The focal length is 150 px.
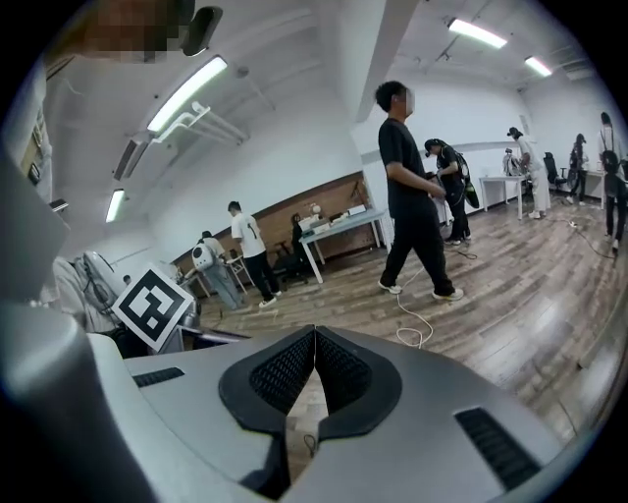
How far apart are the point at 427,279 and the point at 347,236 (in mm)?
1598

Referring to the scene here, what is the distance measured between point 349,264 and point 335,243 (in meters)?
0.548

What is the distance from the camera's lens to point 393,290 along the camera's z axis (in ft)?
4.784

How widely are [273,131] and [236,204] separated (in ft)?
4.723

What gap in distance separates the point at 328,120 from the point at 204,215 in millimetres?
2979

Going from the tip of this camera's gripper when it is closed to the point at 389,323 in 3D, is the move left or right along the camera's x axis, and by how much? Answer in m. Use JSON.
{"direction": "right", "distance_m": 0.641}

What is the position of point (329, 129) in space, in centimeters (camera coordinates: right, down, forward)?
(21.8, -203.6, 199.9)

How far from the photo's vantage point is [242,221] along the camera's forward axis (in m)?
1.934

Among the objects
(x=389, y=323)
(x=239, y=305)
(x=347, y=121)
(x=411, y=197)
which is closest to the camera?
(x=411, y=197)

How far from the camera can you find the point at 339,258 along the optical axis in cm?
286.9

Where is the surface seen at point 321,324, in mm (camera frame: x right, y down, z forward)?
(57, 731, 1436)

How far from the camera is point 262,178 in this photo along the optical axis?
2353 mm

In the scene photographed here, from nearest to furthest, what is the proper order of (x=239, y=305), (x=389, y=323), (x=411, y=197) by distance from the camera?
1. (x=411, y=197)
2. (x=389, y=323)
3. (x=239, y=305)

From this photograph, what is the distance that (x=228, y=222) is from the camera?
2.668 meters

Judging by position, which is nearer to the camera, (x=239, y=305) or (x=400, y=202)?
(x=400, y=202)

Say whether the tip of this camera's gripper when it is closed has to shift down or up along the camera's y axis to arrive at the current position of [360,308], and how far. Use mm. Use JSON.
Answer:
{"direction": "down", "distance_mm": 519}

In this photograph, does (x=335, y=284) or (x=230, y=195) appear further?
(x=230, y=195)

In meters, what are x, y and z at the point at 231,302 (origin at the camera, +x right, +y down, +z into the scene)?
(-1.503, 0.859, 2.351)

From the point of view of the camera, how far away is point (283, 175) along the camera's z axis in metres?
2.323

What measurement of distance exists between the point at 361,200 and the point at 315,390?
8.647 feet

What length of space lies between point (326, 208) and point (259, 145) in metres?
1.639

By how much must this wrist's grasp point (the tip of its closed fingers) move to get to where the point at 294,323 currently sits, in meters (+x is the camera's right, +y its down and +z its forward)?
(-0.232, 0.745, 1.480)

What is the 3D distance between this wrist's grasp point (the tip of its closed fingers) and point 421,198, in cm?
110.3

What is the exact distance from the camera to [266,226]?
2774 mm

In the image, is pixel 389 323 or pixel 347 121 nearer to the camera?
pixel 389 323

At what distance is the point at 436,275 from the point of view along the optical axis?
3.374ft

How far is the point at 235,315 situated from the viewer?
2.169 meters
